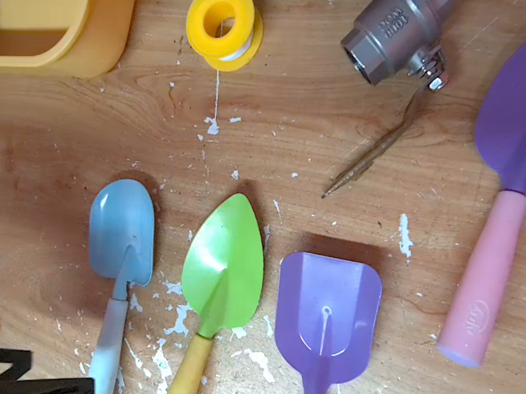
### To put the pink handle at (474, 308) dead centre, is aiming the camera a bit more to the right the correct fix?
yes

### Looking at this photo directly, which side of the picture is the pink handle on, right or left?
right

